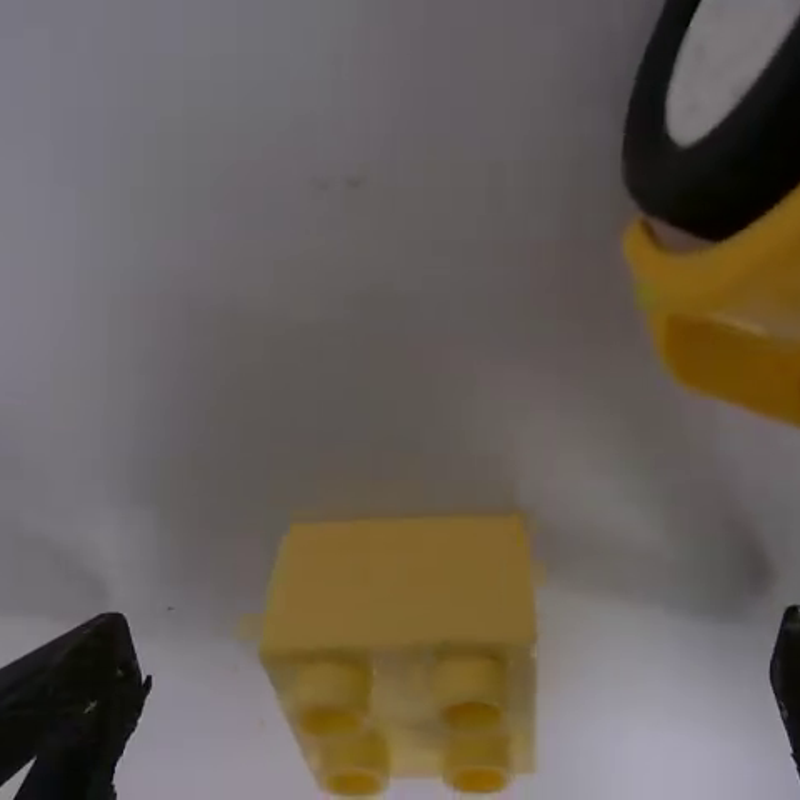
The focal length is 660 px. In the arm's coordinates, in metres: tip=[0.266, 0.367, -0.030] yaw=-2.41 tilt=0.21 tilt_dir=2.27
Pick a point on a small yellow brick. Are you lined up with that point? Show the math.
Small yellow brick: pixel (402, 587)
Where the gripper would land: (456, 647)
Gap right in the image: about -0.006 m
Gap up in the image: about 0.020 m
Image right, in the arm's axes = (cos(yaw), sin(yaw)) = (cos(-2.41), sin(-2.41)) = (-0.744, -0.668)
Image up, in the arm's axes = (-sin(yaw), cos(yaw)) = (0.668, -0.744)
Move = gap right * image right + gap up * image up = -0.006 * (-0.744, -0.668) + 0.020 * (0.668, -0.744) = (0.018, -0.011) m
New position = tip + move = (0.266, 0.367) + (0.018, -0.011) = (0.284, 0.356) m
Distance to move = sqrt(0.018^2 + (-0.011)^2) = 0.021 m
Lined up (within 0.02 m)? 0.021 >= 0.02, so no
